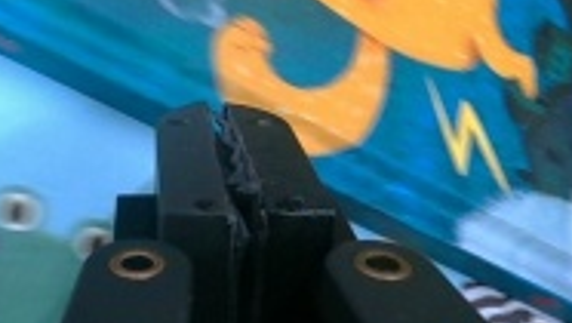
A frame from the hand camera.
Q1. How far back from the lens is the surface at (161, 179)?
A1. approx. 84 millimeters

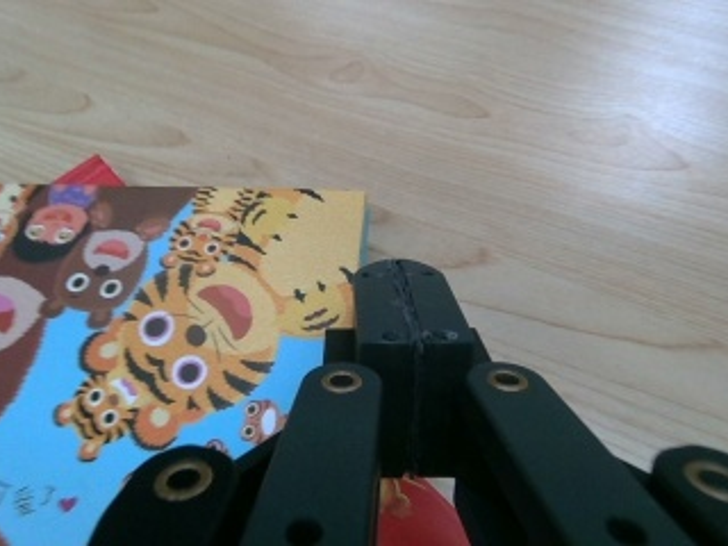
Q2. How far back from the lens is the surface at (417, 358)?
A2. approx. 72 millimeters

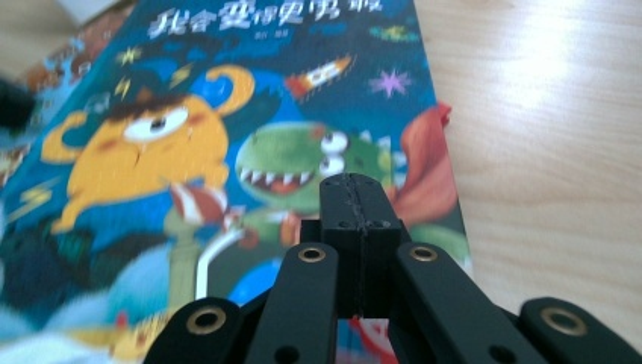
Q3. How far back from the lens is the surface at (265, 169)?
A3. approx. 152 millimeters

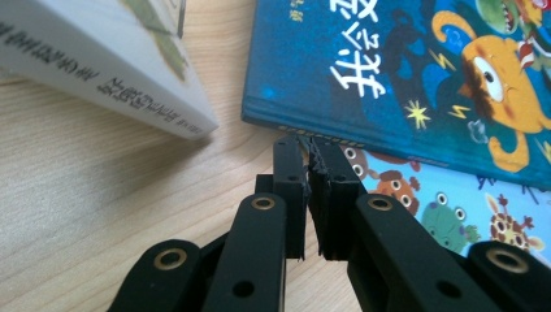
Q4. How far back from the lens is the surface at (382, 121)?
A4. approx. 153 millimeters

